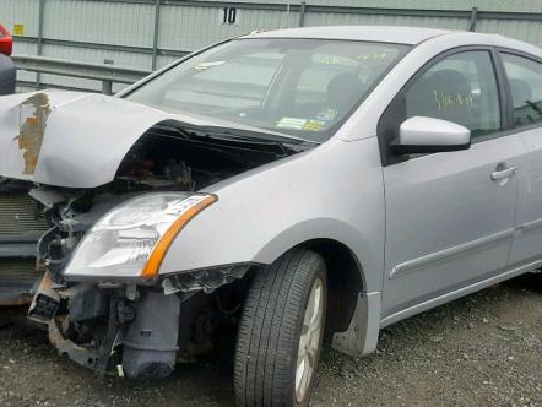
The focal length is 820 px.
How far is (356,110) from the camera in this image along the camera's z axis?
140 inches

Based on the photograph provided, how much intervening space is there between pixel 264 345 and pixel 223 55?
6.46 feet

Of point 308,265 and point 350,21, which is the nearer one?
point 308,265

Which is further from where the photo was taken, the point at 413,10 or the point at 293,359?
the point at 413,10

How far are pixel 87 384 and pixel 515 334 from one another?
7.83 ft

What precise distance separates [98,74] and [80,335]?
7.60 metres

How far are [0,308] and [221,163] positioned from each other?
107cm

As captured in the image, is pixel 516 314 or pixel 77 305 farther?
pixel 516 314

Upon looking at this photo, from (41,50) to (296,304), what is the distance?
15657mm

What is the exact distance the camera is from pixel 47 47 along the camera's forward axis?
17.5 metres

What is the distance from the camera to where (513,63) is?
15.1 feet

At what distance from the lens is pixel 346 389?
3.60m

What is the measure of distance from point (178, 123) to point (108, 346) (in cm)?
86

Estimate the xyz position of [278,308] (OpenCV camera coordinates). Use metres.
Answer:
(0.03, 0.38, 2.99)

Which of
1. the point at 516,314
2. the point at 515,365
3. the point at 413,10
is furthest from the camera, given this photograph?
the point at 413,10

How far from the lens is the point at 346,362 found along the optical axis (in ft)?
12.7

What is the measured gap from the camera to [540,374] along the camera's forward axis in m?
4.00

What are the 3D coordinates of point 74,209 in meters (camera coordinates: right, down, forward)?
(-0.73, 0.02, 3.04)

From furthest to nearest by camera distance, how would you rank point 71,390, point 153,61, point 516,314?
point 153,61, point 516,314, point 71,390

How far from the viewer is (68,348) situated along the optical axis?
2930 millimetres

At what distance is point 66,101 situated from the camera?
3.24 m

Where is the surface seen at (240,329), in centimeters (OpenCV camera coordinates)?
(-11, 46, 300)

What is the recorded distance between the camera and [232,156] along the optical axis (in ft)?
10.9
